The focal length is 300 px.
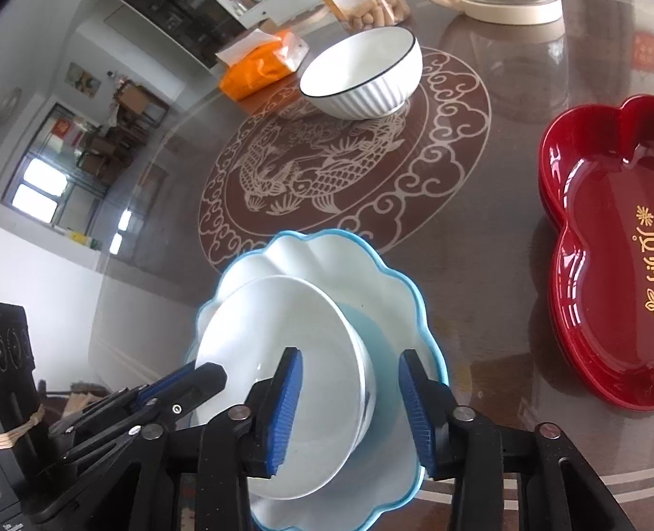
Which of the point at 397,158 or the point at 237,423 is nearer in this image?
the point at 237,423

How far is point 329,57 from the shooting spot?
24.4cm

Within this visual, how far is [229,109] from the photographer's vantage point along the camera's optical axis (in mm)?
476

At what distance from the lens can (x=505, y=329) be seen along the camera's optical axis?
138mm

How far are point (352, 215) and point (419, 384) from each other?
0.156 metres

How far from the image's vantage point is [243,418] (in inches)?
2.90

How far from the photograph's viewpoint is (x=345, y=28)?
336mm

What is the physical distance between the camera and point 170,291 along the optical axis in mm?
346

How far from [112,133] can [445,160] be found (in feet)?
15.454

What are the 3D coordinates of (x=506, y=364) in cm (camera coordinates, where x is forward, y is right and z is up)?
(13.1, 9.5, -5.2)

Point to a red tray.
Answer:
(638,259)

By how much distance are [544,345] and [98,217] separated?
17.559 feet

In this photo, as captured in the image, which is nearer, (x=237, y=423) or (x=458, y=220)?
(x=237, y=423)

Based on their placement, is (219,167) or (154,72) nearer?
(219,167)

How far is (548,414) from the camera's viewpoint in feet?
0.351

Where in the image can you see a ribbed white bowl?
[362,74]

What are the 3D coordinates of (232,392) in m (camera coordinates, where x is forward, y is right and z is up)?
(0.169, -0.061, -0.079)

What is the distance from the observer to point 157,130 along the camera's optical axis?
3425 millimetres

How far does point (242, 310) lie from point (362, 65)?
0.251 meters
